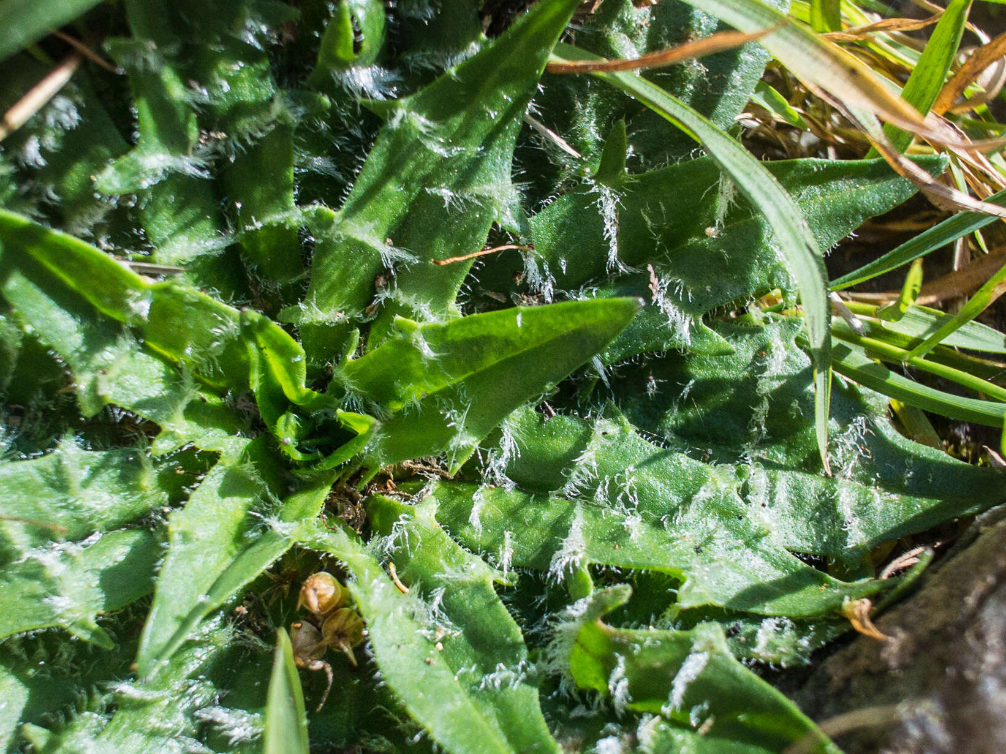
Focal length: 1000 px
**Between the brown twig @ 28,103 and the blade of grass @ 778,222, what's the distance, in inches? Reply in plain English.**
distance from the brown twig @ 28,103 to the blade of grass @ 778,222 is roughly 3.2 inches

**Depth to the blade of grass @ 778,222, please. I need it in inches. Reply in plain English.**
The depth of the blade of grass @ 778,222 is 4.4 inches.

